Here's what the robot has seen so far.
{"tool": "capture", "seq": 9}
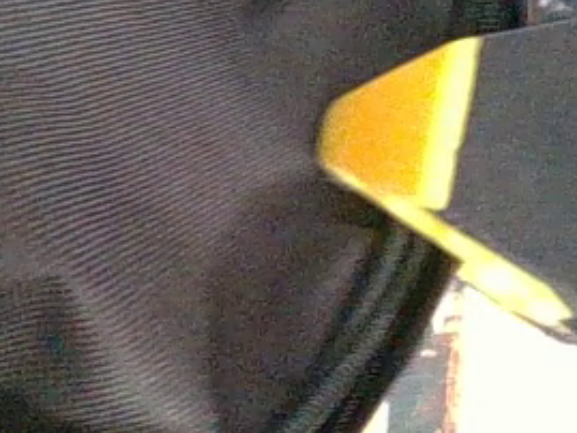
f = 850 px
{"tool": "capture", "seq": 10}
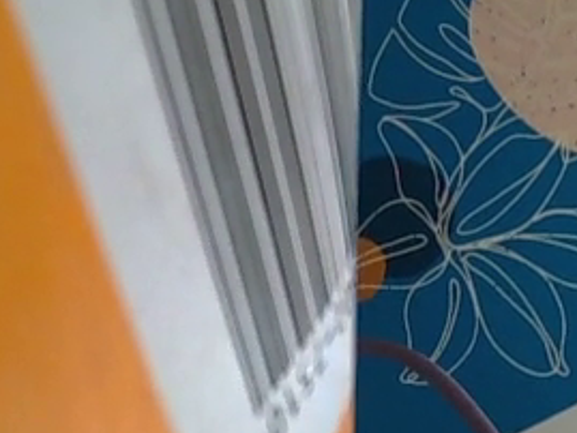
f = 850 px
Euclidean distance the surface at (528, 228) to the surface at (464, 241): 0.053 meters.
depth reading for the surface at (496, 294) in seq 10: 0.734 meters.
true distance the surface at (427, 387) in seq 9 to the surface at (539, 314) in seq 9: 0.207 meters.
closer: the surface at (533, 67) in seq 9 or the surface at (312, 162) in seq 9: The surface at (533, 67) in seq 9.
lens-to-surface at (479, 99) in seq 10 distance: 0.753 meters.
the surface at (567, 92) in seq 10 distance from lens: 0.735 meters.
